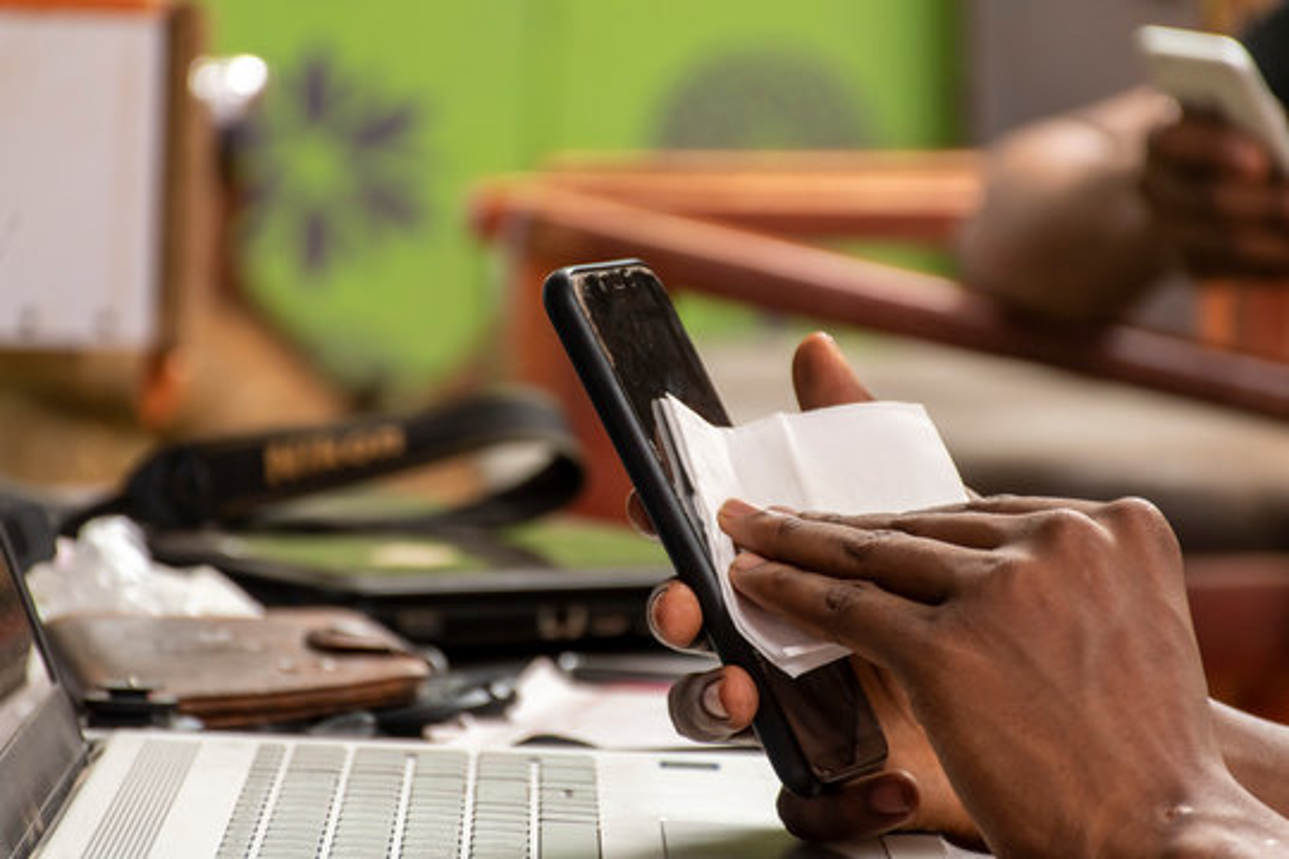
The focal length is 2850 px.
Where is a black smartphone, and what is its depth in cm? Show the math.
Location: (626, 394)
Endpoints: (578, 266), (836, 786)
Apparent span = sqrt((836 - 578)^2 + (786 - 266)^2) = 580 px
Actual span ≈ 14.9 cm
Distance = focal length * actual span / apparent span = 2850 * 14.9 / 580 = 73.2 cm
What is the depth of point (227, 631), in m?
0.912
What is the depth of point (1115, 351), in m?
1.581
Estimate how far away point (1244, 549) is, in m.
1.523
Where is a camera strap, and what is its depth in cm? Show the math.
Location: (352, 461)
Endpoints: (65, 518), (576, 447)
Apparent span = sqrt((576 - 65)^2 + (518 - 447)^2) = 516 px
Actual span ≈ 22.2 cm
Distance = focal length * actual span / apparent span = 2850 * 22.2 / 516 = 122.6 cm
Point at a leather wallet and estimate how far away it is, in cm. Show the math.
Location: (239, 662)
Endpoints: (58, 657), (426, 671)
Apparent span = sqrt((426 - 58)^2 + (671 - 657)^2) = 368 px
Actual span ≈ 11.4 cm
Distance = focal length * actual span / apparent span = 2850 * 11.4 / 368 = 88.3 cm
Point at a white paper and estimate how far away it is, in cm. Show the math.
Location: (808, 483)
Endpoints: (705, 535), (934, 428)
Apparent span = sqrt((934 - 705)^2 + (535 - 428)^2) = 253 px
Actual span ≈ 6.6 cm
Distance = focal length * actual span / apparent span = 2850 * 6.6 / 253 = 74.3 cm
